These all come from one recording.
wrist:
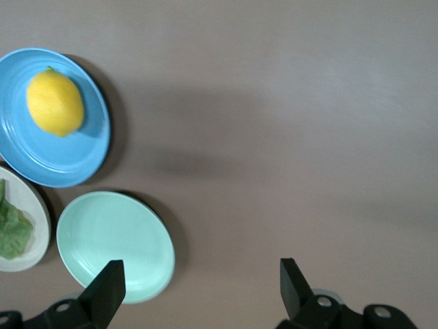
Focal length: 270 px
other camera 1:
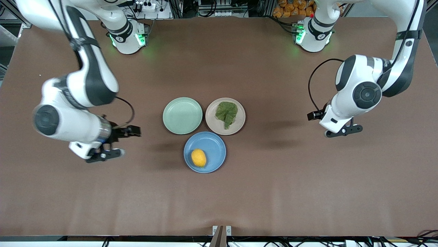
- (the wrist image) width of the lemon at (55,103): 68 millimetres
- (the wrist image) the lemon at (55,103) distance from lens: 334 millimetres
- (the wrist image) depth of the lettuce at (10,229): 438 millimetres
